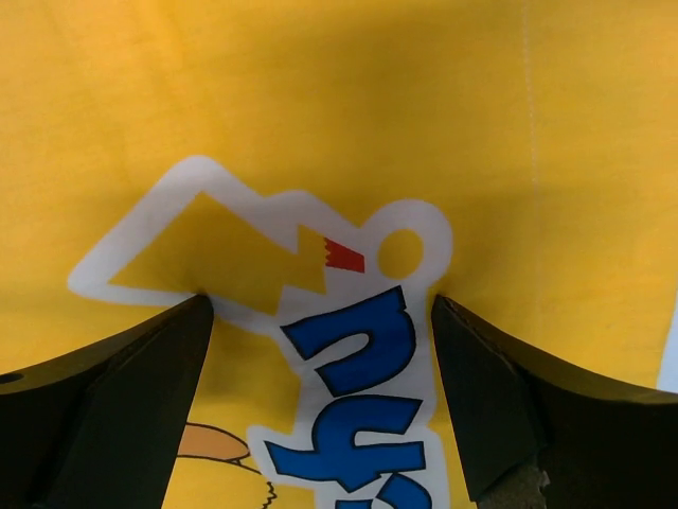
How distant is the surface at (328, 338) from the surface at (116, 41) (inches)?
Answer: 4.3in
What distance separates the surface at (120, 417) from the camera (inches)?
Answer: 3.5in
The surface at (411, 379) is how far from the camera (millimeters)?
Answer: 162mm
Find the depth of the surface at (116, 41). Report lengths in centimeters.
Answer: 10.5cm
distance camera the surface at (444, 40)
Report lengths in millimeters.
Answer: 107mm
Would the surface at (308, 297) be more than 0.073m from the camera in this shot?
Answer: yep
